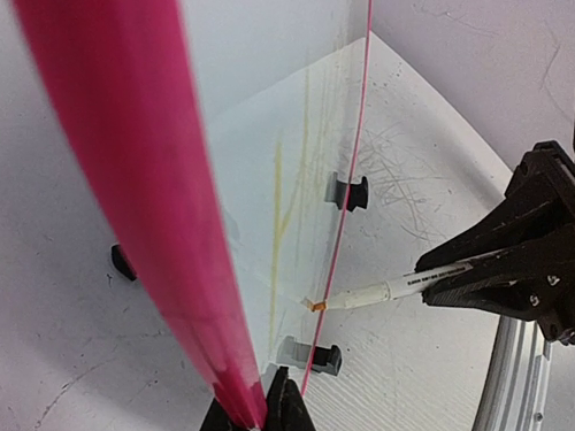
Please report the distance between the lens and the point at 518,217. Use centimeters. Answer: 16.9 cm
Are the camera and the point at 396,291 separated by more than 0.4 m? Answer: no
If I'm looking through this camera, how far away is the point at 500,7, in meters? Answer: 0.516 m
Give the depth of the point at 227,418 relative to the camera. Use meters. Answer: 0.073 m
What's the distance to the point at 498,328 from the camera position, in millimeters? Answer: 410 mm
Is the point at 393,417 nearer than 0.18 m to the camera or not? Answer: no
